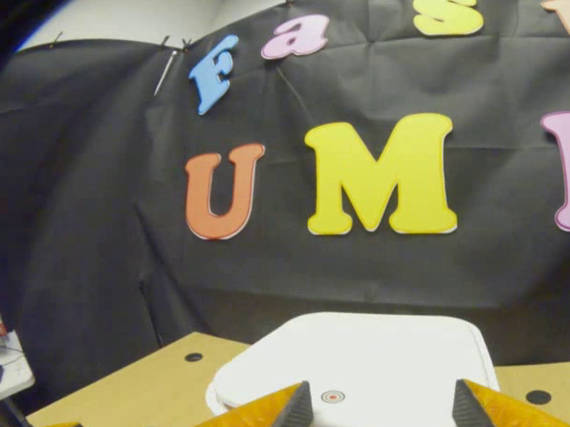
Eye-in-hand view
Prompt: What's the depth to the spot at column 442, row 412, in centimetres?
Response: Somewhere near 11.0 cm.

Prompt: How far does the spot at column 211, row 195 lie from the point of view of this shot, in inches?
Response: Depth: 35.8 in.

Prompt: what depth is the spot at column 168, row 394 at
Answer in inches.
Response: 21.8 in from the camera.

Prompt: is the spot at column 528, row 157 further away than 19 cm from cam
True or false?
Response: true

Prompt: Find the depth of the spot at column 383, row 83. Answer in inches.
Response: 25.8 in, roughly.

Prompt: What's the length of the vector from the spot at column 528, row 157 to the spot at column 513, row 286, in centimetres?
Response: About 31.7 cm, straight-line.

